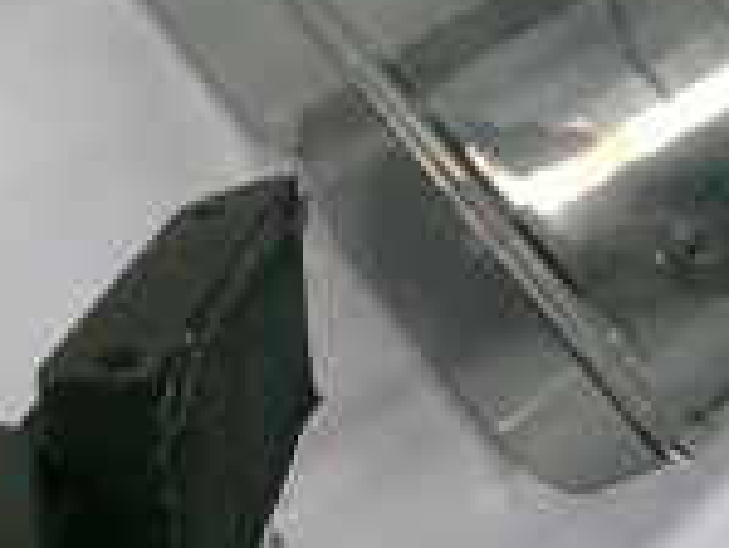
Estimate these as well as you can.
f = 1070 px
Measured from the camera, the spot at pixel [256, 90] is 0.150 m away.
From the viewpoint of this photo, the spot at pixel [66, 149] is 0.160 m away.
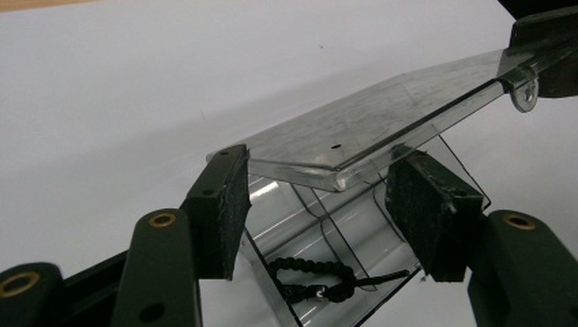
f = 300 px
Measured from the camera, the spot at pixel [397, 265] is 0.236 m away.
From the viewpoint of this photo, the spot at pixel [368, 206] is 0.247 m away.
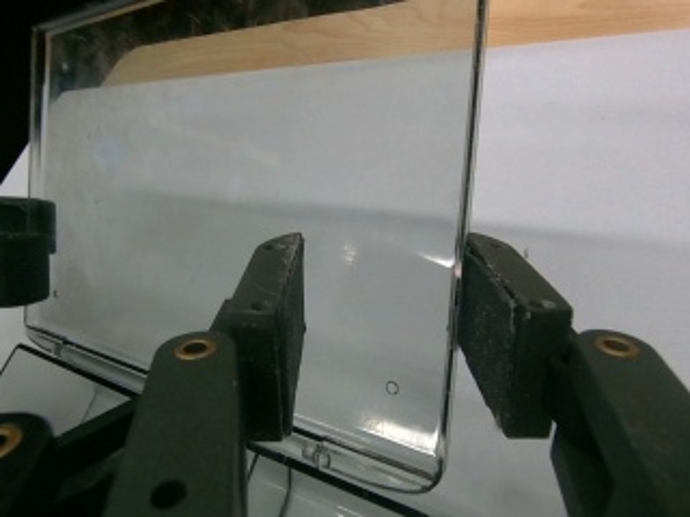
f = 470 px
Measured from the camera, the spot at pixel [622, 26] is 0.215 m away.
From the viewpoint of this photo, the spot at pixel [48, 380] is 0.198 m away.
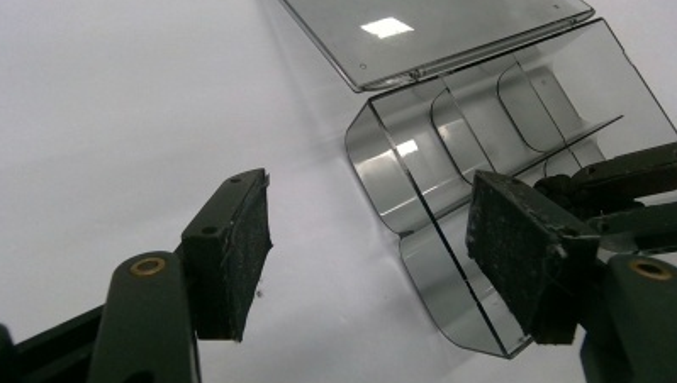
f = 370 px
Measured from the camera, the spot at pixel [182, 210] is 0.166 m away.
From the viewpoint of this photo, the box at [448, 133] is 0.221 m away.
